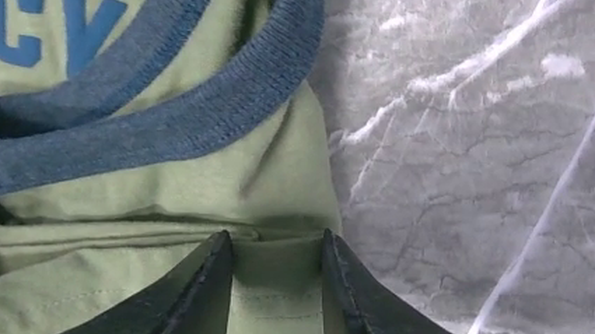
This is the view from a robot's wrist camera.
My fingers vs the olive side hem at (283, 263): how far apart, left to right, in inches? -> right 0.1 in
